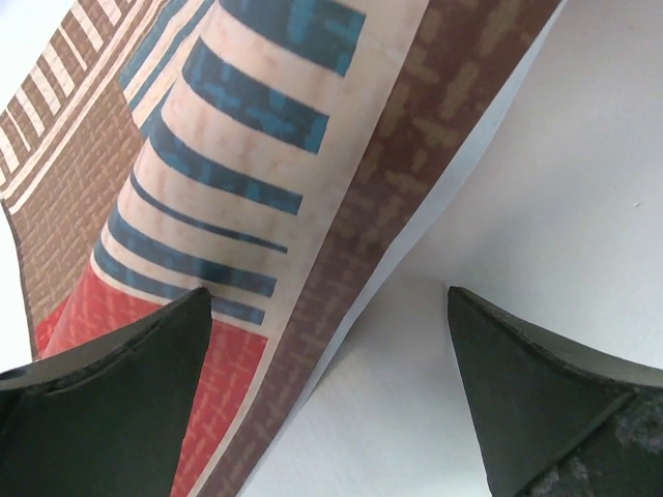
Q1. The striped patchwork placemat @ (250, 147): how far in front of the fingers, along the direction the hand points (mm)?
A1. ~11 mm

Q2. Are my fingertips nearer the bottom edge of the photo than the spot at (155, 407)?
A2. no

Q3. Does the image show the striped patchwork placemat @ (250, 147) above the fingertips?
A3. yes

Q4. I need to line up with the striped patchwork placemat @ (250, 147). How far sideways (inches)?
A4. 0.8 in to the left

